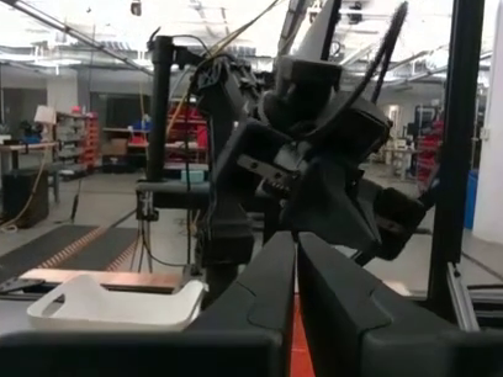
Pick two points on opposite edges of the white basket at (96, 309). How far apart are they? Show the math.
Actual span ≈ 22.3 cm
Edges: (37, 301), (200, 305)
Span in pixels = √((200 − 37)² + (305 − 301)²) = 163 px
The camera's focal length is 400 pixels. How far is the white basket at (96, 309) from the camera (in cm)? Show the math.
Distance = focal length × actual span / span in pixels = 400 × 22.3 / 163 = 54.7 cm
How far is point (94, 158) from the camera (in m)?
5.259
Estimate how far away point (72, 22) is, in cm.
493.7
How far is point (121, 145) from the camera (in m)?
5.496
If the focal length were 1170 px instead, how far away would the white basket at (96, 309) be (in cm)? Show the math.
Distance = focal length × actual span / span in pixels = 1170 × 22.3 / 163 = 160.1 cm
